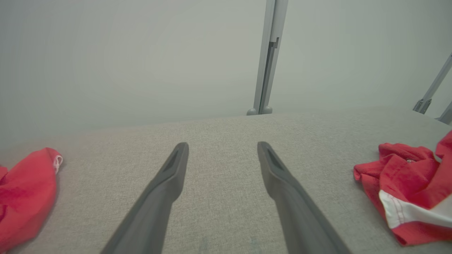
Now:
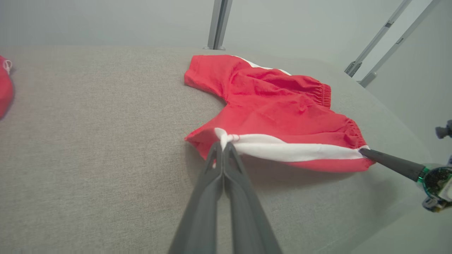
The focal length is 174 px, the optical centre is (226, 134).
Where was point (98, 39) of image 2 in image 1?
[152, 115]
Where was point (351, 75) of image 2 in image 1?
[422, 112]
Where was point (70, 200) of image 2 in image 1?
out of view
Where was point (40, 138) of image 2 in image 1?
out of view
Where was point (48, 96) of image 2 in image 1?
[91, 202]
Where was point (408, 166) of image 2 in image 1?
out of view
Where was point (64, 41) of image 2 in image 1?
[122, 120]
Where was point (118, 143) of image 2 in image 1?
out of view
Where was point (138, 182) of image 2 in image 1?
out of view
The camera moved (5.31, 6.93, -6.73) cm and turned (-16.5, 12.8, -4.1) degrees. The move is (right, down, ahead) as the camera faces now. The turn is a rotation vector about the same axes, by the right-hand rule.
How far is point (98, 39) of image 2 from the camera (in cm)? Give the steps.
Match in image 1: (152, 115)
Lens distortion: too large to triangulate
Estimated depth ~ 58.3 cm
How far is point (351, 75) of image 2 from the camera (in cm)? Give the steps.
Match in image 1: (422, 112)
Lens distortion: too large to triangulate
Estimated depth ~ 120.6 cm
